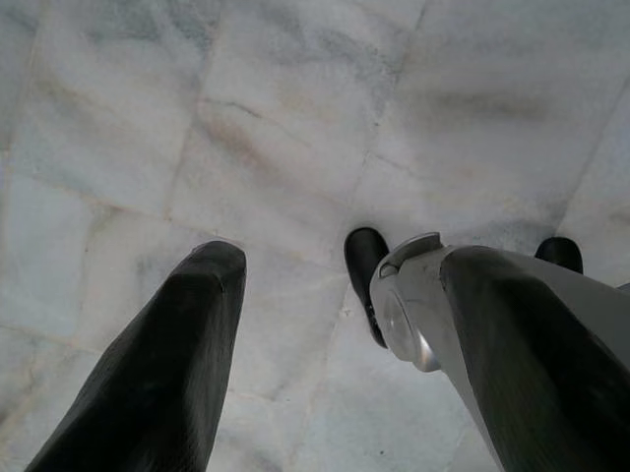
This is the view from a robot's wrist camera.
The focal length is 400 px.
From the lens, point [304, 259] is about 25 inches away.
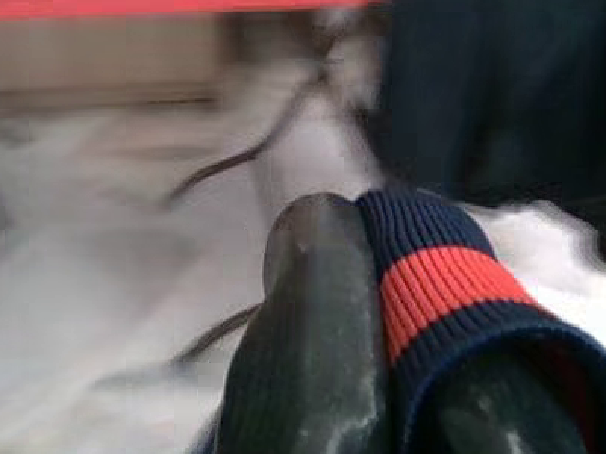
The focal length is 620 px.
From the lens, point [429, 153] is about 17 inches away.
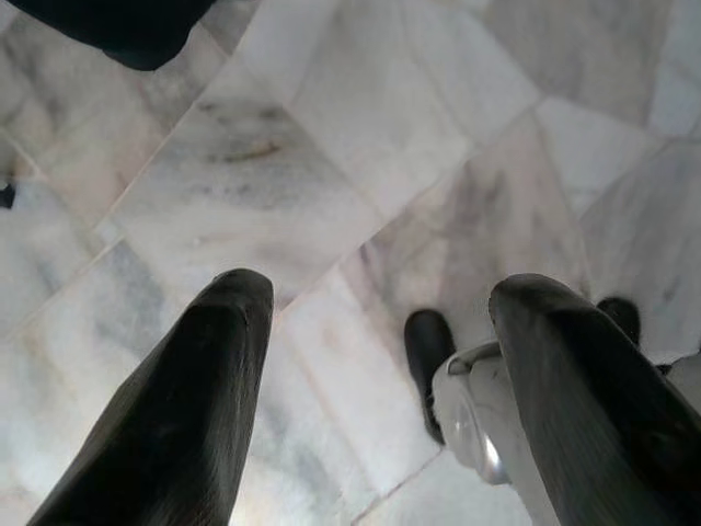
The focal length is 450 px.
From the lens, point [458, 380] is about 13 inches away.
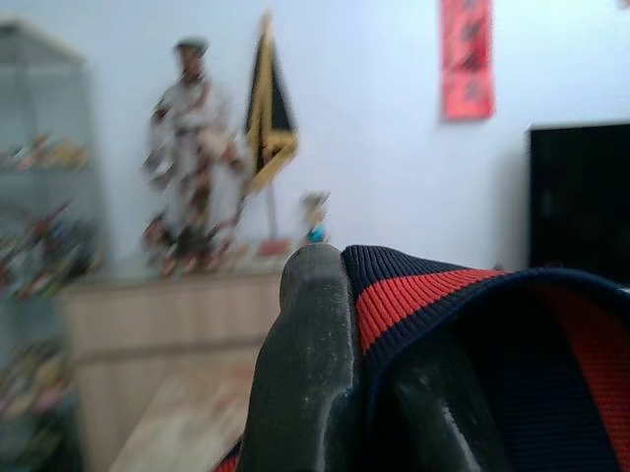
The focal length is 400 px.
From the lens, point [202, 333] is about 37 inches away.
